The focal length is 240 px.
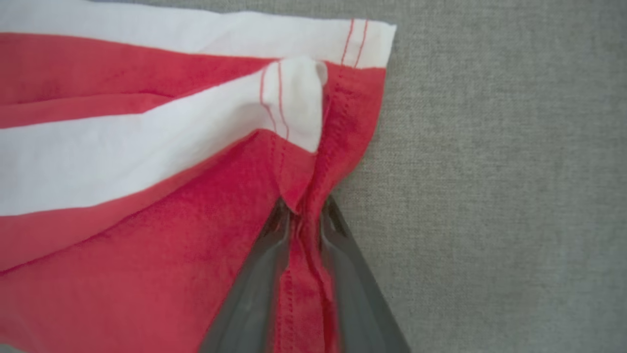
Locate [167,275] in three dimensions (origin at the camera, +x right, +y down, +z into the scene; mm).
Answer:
(-59, 41, 97)

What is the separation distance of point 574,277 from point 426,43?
0.110 meters

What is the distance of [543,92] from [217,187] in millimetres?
130

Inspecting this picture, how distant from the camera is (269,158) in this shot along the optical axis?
3.51 inches

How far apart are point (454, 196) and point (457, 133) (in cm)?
2.4

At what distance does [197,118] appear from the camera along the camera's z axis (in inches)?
3.23

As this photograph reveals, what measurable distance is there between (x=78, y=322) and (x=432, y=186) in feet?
0.531

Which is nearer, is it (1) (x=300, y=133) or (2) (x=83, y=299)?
(1) (x=300, y=133)

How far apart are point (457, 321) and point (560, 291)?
4.3 cm

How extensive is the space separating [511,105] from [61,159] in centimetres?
18.0

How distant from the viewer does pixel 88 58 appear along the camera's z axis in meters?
0.093

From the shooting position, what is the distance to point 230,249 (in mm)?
95

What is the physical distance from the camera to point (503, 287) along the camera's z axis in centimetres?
9.3

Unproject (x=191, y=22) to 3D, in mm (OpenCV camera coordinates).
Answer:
(-47, -60, 91)

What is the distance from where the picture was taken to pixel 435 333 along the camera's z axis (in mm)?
97

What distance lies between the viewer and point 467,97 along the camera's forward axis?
90 millimetres

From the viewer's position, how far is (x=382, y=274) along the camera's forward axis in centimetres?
9.7

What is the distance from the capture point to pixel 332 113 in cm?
8.6

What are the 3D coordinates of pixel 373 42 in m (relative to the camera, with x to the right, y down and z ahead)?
(0.023, -0.049, 0.087)
